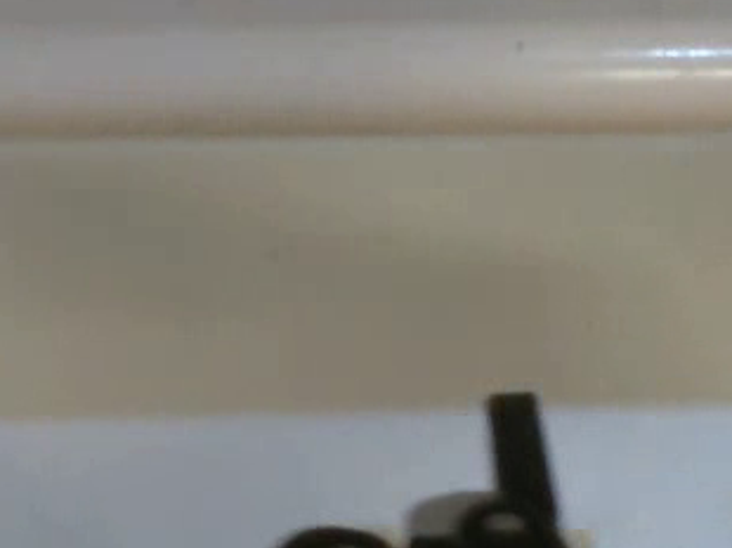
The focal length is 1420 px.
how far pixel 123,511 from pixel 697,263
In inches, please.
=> 4.8 inches
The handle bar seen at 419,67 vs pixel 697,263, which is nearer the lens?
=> The handle bar seen at 419,67
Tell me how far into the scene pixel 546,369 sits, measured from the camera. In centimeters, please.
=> 27.9 centimeters
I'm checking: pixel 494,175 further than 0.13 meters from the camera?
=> Yes
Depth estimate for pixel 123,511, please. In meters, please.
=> 0.271 meters
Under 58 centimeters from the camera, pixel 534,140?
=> Yes
